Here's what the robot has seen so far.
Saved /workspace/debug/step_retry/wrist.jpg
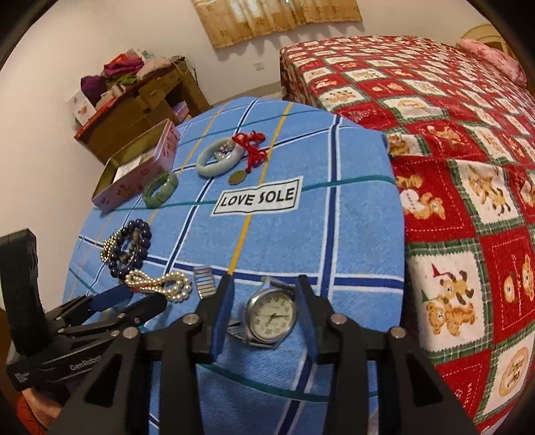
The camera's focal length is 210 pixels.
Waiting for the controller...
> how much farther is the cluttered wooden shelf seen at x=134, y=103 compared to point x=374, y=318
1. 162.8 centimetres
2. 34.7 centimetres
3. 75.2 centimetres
3.
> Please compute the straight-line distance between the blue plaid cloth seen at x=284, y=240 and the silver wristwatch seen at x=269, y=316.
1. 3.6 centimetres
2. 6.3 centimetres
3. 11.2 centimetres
2.
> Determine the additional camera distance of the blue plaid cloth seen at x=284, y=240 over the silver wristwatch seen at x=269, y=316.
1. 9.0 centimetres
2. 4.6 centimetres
2.
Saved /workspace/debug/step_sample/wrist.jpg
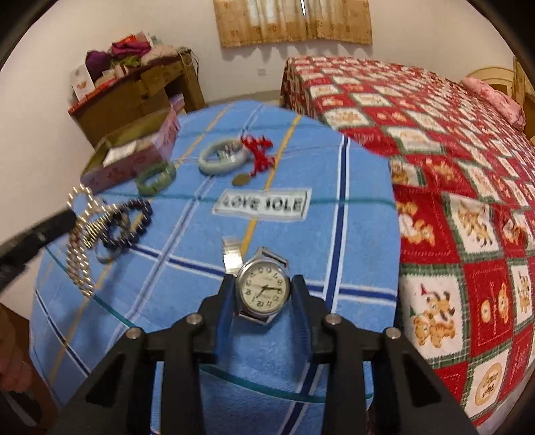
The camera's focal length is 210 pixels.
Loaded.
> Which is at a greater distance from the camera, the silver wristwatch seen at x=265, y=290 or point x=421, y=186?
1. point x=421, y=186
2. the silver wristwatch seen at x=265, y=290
1.
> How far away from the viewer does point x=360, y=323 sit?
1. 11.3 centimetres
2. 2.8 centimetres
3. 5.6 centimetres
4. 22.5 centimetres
1.
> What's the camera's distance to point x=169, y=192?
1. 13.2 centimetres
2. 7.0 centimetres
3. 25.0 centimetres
3.
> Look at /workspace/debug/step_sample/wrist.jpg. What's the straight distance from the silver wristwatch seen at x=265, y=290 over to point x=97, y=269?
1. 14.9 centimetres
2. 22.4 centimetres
2.
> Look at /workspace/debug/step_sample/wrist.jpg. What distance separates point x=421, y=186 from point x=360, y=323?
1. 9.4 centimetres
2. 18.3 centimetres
2.
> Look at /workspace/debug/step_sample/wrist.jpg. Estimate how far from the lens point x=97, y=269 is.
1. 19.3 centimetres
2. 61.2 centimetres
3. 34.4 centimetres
1.
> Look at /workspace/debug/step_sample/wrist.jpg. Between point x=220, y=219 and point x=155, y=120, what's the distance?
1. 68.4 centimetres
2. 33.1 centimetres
2.
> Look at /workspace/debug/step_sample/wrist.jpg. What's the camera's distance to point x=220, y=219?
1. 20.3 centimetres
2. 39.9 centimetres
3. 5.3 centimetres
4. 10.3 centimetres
1.
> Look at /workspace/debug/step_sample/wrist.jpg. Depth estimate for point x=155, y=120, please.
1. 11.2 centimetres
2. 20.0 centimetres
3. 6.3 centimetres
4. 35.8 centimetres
4.
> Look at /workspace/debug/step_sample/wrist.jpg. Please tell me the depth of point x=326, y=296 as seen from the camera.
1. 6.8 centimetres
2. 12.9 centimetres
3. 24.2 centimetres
2.
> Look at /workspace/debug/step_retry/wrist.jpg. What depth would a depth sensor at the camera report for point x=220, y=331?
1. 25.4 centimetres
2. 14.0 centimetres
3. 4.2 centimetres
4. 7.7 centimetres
4.
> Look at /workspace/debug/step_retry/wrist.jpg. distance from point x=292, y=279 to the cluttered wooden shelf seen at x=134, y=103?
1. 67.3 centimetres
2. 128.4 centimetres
2.
